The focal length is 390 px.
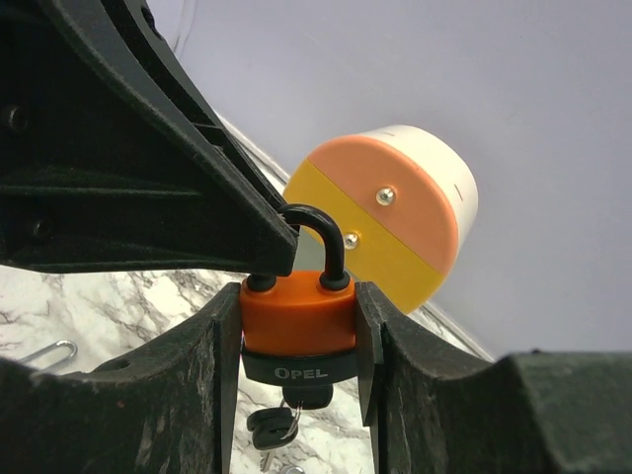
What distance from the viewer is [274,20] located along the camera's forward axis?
0.69 meters

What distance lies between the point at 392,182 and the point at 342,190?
0.06 meters

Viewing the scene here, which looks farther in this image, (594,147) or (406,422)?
(594,147)

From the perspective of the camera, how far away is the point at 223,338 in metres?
0.11

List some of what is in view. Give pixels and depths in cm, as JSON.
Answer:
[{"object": "thin silver shackle", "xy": [48, 350], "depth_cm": 35.9}, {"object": "orange padlock", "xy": [296, 314], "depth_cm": 13.2}]

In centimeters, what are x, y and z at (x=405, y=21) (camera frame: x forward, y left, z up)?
(58.0, -13.2, 32.7)

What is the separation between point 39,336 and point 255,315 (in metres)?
0.34

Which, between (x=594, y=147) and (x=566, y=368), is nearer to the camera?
(x=566, y=368)

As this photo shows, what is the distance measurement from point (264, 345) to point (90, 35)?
102 millimetres

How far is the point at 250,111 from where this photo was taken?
778 millimetres

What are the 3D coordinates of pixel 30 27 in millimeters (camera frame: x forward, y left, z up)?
(84, 63, 46)

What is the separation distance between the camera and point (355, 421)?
1.523 feet

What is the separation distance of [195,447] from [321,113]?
67.7cm

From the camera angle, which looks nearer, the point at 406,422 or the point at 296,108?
the point at 406,422

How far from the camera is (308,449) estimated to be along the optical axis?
411mm

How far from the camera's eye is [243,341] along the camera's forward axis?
13.9 cm

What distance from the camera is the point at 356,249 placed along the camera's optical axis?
19.00 inches

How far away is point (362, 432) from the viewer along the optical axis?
45.8cm
